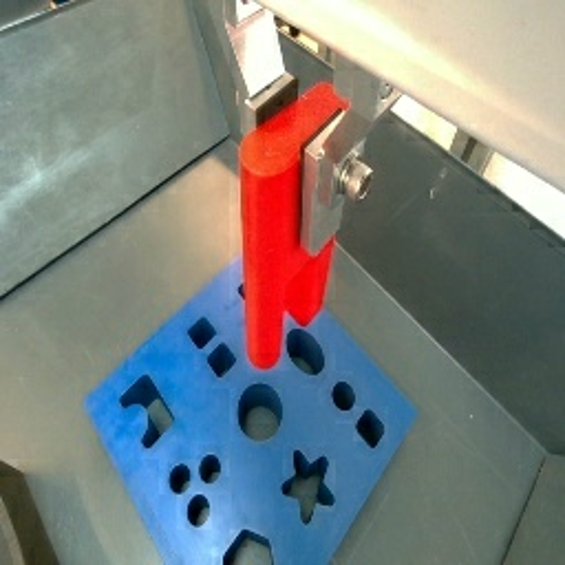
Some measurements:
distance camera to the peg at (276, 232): 13.0 cm
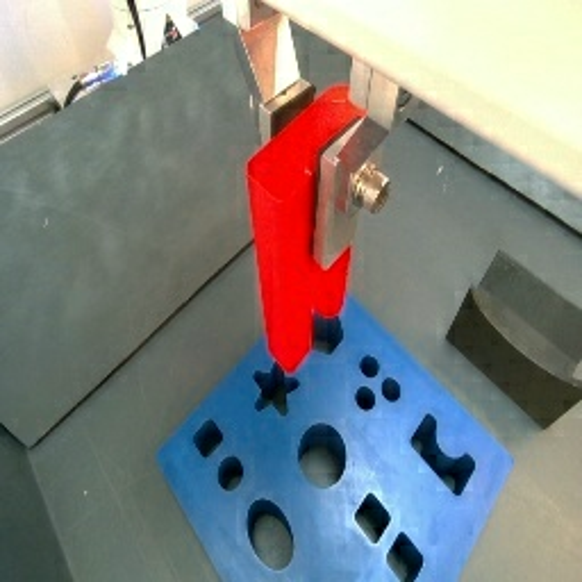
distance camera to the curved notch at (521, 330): 41.2 cm
